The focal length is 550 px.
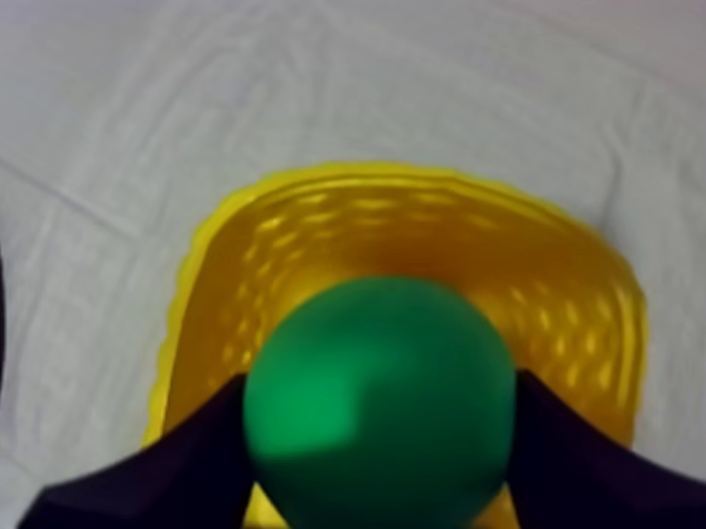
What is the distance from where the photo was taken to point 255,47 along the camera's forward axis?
1.037ft

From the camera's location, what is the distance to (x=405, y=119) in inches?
11.94

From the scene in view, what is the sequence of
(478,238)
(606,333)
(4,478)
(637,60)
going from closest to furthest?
(606,333) → (478,238) → (4,478) → (637,60)

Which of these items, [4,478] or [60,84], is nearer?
[4,478]

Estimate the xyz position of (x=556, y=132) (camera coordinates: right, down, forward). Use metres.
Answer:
(0.118, -0.078, 0.299)

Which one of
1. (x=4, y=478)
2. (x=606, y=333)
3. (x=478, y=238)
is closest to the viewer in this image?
(x=606, y=333)

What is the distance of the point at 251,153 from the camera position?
303 millimetres

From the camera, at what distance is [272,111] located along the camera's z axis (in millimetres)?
307

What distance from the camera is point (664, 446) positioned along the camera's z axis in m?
0.263

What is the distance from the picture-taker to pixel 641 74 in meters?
0.304

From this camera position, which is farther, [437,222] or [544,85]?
[544,85]

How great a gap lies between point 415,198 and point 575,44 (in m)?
0.196

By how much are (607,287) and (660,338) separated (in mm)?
115

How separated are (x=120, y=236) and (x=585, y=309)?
24.8cm

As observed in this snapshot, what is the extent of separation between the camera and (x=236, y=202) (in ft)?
0.618

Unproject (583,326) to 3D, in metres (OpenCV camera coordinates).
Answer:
(0.096, 0.026, 0.214)

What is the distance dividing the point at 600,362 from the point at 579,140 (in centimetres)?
15.3

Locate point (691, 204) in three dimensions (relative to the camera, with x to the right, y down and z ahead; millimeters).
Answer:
(204, -37, 287)

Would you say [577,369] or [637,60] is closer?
[577,369]

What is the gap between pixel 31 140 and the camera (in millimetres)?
313

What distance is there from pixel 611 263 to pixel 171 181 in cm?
23.6

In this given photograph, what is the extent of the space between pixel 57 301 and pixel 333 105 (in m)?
0.200

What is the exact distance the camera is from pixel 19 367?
0.287m
